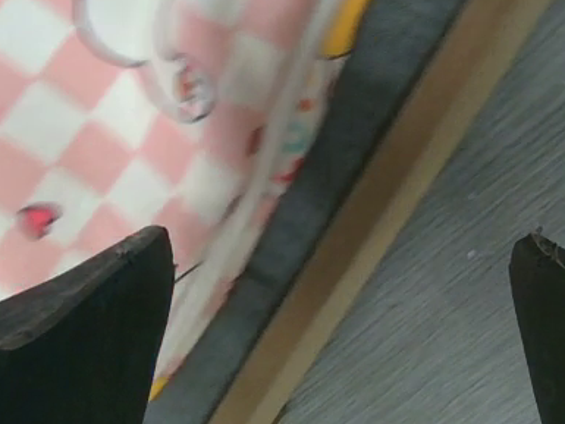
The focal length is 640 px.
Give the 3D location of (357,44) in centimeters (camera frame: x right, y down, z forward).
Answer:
(1.9, -4.3, 16.0)

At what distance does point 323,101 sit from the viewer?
16.8 centimetres

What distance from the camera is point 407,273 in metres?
0.263

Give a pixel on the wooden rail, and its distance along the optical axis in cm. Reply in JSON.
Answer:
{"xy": [430, 128], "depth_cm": 15.7}

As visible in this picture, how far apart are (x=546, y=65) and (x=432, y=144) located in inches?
3.65

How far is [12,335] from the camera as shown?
92mm

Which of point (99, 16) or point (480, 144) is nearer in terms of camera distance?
point (99, 16)

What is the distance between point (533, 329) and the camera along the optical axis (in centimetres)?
12.9

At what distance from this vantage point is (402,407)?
0.278m

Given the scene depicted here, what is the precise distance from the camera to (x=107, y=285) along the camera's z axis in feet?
0.374

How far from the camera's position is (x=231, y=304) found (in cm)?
20.0

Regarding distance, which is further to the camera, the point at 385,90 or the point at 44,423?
the point at 385,90

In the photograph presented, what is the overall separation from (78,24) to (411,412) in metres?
0.206

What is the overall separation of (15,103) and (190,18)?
5.4 cm

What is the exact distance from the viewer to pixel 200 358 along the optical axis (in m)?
0.210

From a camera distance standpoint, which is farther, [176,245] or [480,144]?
[480,144]

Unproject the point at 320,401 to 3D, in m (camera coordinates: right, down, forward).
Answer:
(0.018, 0.086, 0.295)
